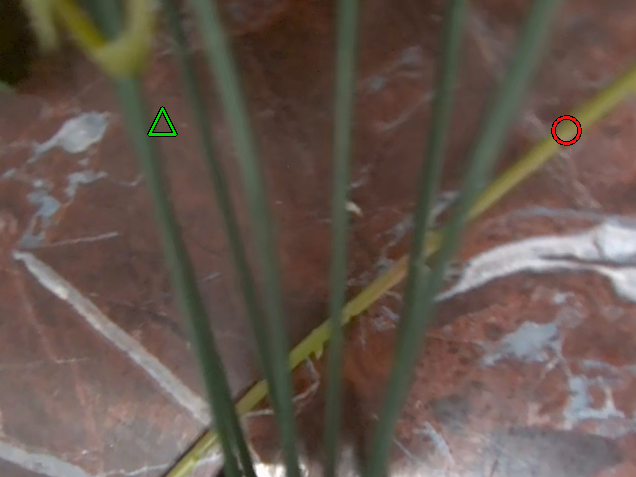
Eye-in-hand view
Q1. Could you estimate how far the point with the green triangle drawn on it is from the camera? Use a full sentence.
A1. The z-distance from the camera to the point with the green triangle drawn on it is 9.1 centimetres.

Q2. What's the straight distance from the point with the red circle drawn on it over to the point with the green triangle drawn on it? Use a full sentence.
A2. Between the point with the red circle drawn on it and the point with the green triangle drawn on it, the distance is 8.3 centimetres.

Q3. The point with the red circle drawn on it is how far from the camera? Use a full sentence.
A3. The depth at the point with the red circle drawn on it is 8.4 centimetres.

